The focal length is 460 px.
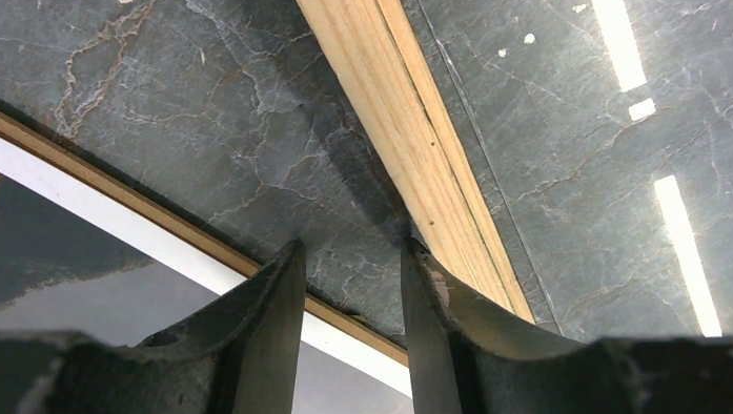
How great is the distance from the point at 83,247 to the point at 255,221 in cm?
5.5

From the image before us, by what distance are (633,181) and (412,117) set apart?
0.073 m

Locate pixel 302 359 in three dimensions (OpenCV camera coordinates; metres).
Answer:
(-0.024, 0.058, 0.173)

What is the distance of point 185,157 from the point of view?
131 mm

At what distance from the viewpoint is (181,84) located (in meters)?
0.120

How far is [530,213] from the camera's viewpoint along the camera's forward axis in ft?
0.481

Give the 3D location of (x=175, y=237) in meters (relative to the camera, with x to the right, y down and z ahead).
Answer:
(-0.060, 0.010, 0.142)

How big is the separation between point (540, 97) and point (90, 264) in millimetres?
148

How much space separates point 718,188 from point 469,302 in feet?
0.351

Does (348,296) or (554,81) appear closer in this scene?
(554,81)

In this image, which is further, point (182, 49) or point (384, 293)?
point (384, 293)

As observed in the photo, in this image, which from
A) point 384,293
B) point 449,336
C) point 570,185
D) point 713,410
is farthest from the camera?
point 384,293

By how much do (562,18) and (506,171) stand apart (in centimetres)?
4.5

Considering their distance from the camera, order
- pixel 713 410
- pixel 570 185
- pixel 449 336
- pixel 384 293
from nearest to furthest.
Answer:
pixel 713 410 < pixel 449 336 < pixel 570 185 < pixel 384 293

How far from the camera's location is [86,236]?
14.0 cm

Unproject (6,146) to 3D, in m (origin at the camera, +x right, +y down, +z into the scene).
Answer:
(-0.099, -0.017, 0.121)

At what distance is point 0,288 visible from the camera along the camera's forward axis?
150 mm

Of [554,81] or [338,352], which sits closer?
[554,81]

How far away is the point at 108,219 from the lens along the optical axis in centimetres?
13.6

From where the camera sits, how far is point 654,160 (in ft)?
0.452

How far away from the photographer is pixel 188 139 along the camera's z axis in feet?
0.421

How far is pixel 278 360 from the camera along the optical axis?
9.5cm

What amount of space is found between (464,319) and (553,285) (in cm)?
9.4
